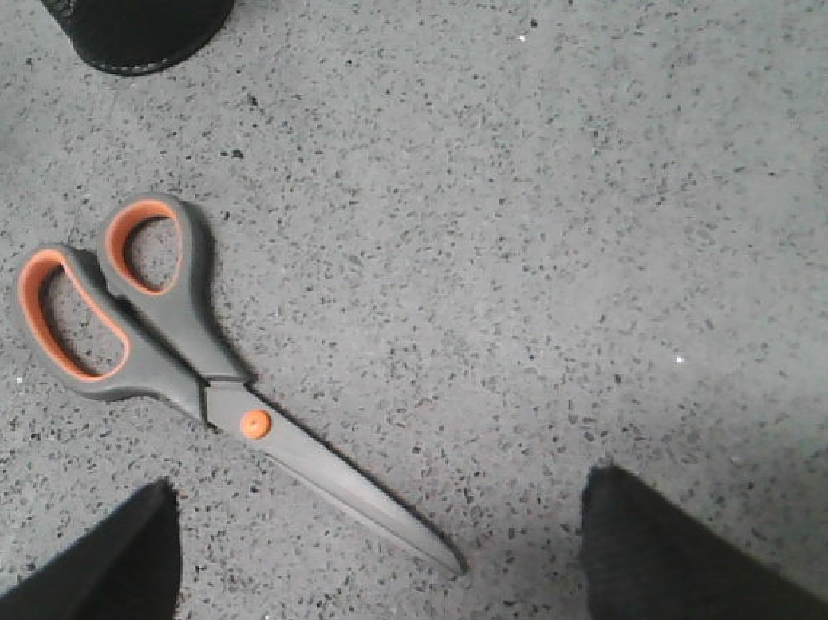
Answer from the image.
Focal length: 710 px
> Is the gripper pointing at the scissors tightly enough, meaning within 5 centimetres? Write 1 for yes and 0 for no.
0
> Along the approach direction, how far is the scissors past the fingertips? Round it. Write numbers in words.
thirteen centimetres
